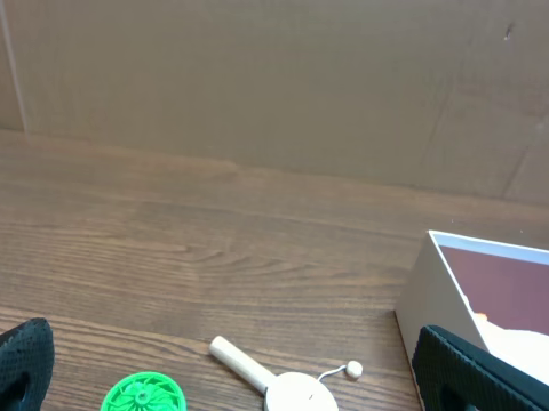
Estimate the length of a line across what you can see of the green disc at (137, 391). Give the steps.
Physical size ≈ 4.4 cm
Opposite edges: (110, 391), (181, 391)
Size in the image = 181 - 110 = 71 px
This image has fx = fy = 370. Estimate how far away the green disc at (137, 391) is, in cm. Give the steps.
Distance from the camera = focal length * physical size / size in the image = 370 * 4.4 / 71 = 22.9 cm
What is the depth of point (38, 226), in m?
0.411
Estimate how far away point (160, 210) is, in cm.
46.7
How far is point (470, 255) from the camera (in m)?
0.310
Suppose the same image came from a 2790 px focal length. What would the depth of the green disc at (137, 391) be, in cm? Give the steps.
Distance from the camera = focal length * physical size / size in the image = 2790 * 4.4 / 71 = 172.9 cm
